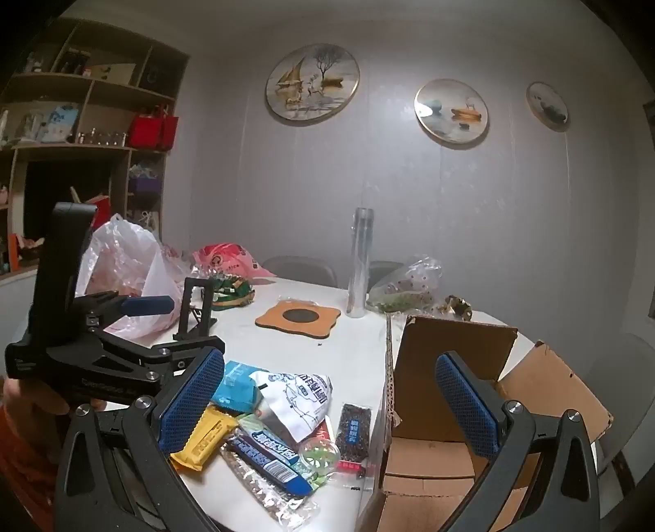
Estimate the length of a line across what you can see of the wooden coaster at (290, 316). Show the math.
True size ≈ 18.7 cm
Edges: (266, 311), (334, 325)
Size in the image = √((334 − 266)² + (325 − 311)²) = 69 px
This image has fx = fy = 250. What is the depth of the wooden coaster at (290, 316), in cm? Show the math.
Distance from the camera = focal length × true size / size in the image = 250 × 18.7 / 69 = 67.8 cm
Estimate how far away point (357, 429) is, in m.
0.288
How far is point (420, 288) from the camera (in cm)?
62.1
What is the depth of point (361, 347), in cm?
53.6
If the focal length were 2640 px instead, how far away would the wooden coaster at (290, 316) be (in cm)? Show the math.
Distance from the camera = focal length × true size / size in the image = 2640 × 18.7 / 69 = 715.5 cm
